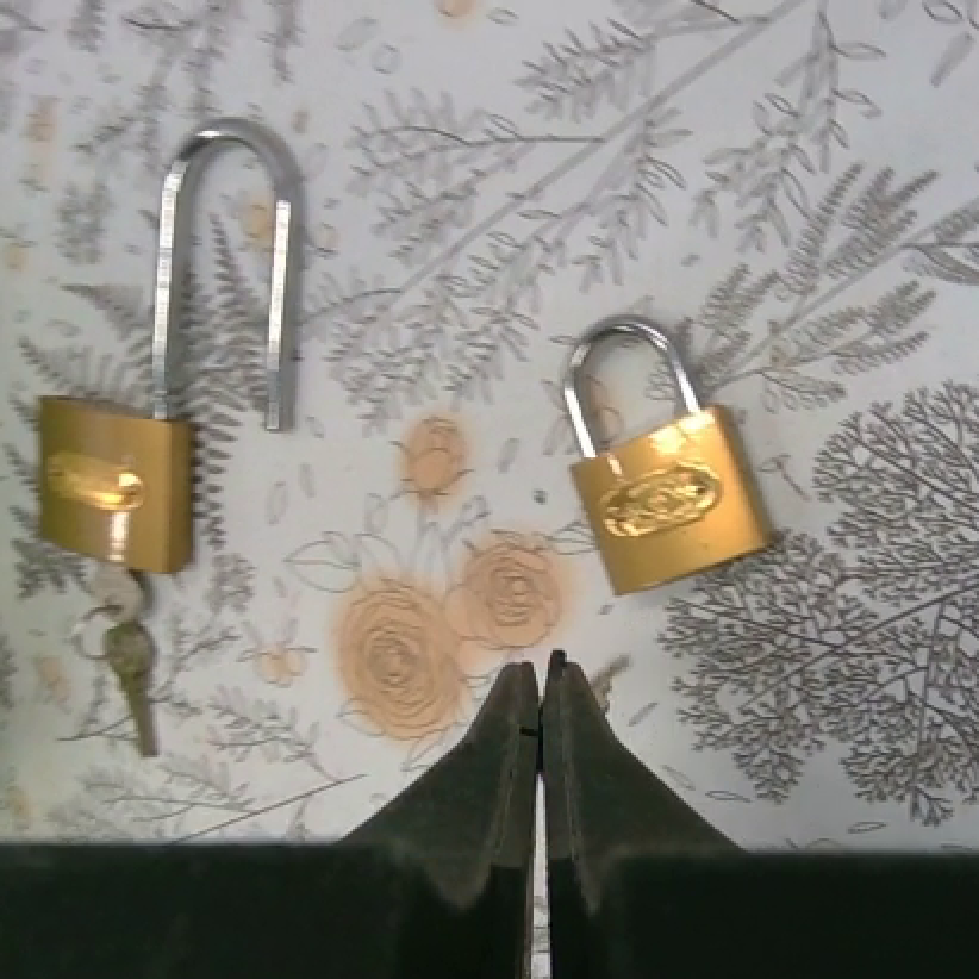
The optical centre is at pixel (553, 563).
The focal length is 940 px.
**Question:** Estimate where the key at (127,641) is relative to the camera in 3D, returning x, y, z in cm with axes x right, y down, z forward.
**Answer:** (-13.7, 2.5, 29.9)

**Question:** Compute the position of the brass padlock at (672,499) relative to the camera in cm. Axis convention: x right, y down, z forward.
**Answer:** (2.5, -1.3, 19.5)

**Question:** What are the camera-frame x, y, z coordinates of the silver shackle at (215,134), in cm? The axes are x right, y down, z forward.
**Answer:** (-9.1, -11.5, 24.9)

